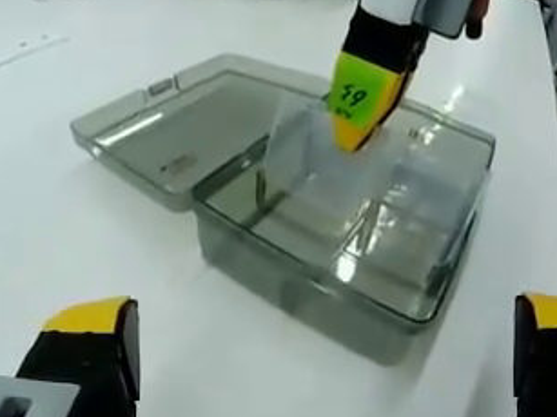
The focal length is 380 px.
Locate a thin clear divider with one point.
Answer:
(302, 140)

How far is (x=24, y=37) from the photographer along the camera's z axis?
0.41 meters

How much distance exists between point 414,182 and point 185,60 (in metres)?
0.27

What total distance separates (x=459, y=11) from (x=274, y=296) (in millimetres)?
150

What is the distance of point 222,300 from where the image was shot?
0.598 feet

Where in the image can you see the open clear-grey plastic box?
(452, 247)

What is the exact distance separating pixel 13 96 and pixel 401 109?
13.82 inches

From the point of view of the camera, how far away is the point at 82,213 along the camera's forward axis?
0.695 feet

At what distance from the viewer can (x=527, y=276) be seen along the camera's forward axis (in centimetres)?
19.6

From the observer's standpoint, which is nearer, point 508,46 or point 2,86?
point 2,86

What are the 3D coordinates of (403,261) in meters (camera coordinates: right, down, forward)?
(0.068, 0.031, 0.204)

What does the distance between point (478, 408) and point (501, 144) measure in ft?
0.83

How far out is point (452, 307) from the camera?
18.3 centimetres

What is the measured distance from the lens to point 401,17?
11.6 centimetres

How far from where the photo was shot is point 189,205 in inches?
7.04

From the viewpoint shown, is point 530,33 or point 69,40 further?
point 530,33

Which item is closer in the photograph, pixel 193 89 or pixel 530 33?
pixel 193 89

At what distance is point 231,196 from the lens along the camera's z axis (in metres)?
0.20

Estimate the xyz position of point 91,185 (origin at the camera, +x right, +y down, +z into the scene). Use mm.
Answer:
(-122, -10, 228)
